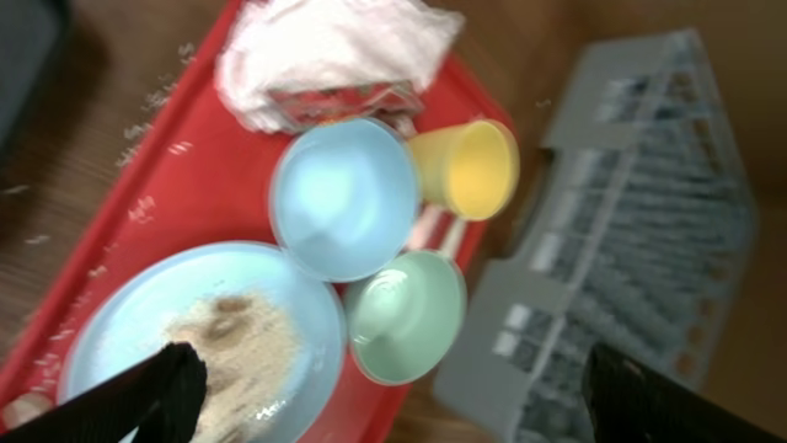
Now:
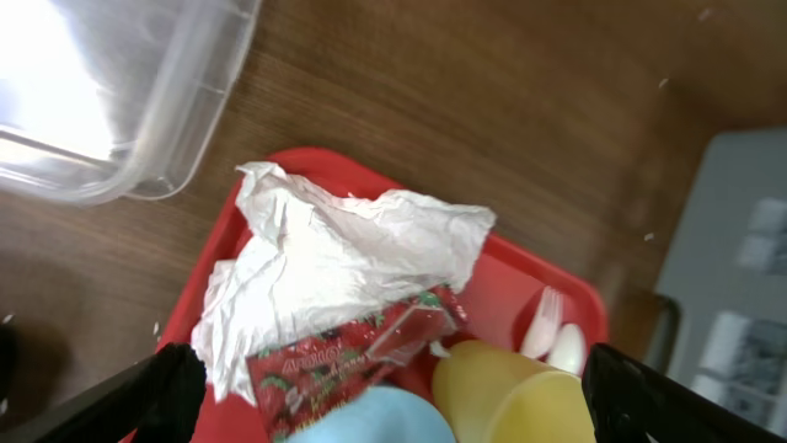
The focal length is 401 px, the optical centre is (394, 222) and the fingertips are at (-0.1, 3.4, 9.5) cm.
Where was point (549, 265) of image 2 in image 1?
[484, 91]
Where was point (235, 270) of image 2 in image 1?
[264, 9]
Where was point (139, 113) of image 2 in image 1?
out of view
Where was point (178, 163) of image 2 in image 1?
out of view
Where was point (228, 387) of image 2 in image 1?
[250, 110]
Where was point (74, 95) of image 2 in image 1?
out of view
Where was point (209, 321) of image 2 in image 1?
[241, 50]
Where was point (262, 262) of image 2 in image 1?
[286, 5]
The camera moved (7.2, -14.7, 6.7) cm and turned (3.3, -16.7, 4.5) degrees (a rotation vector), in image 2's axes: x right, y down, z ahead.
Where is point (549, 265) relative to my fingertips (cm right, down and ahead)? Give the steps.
In image 1: (484, 91)
Lens distortion: small
With the camera's turn undone = (484, 91) rotated by (-3.3, 16.7, -4.5) degrees = (605, 91)
Disparity in y = 91 - 265 = -174 px
Pixels from centre = 91 - 222 = -131 px
Depth = (focal length * move down - pixels from centre * move ahead) / disparity = (401 * (-14.7) - (-131) * 6.7) / (-174) = (-5894.7 - (-877.7)) / (-174) = -5017 / (-174) = 28.8 cm
Right of the camera = (x - centre x) * depth / focal length = (549 - 394) * 28.8 / 401 = 11.1 cm
Down from the camera = (y - centre y) * depth / focal length = (265 - 222) * 28.8 / 401 = 3.1 cm
From the fingertips = (right, down, depth) - fingertips = (11.1, 3.1, 28.8) - (-0.1, 3.4, 9.5) = (11.2, -0.3, 19.3) cm
Would the fingertips close on that exact spot? no
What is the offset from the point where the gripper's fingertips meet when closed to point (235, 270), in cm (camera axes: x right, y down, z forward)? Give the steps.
In image 1: (264, 9)
Lens distortion: small
With the camera's turn undone = (264, 9) rotated by (-3.3, 16.7, -4.5) degrees = (373, 54)
Disparity in y = 54 - 270 = -216 px
Pixels from centre = 54 - 222 = -168 px
Depth = (focal length * move down - pixels from centre * move ahead) / disparity = (401 * (-14.7) - (-168) * 6.7) / (-216) = (-5894.7 - (-1125.6)) / (-216) = -4769.1 / (-216) = 22.1 cm
Right of the camera = (x - centre x) * depth / focal length = (235 - 394) * 22.1 / 401 = -8.8 cm
Down from the camera = (y - centre y) * depth / focal length = (270 - 222) * 22.1 / 401 = 2.6 cm
From the fingertips = (right, down, depth) - fingertips = (-8.8, 2.6, 22.1) - (-0.1, 3.4, 9.5) = (-8.7, -0.8, 12.6) cm
Would the fingertips close on that exact spot? no
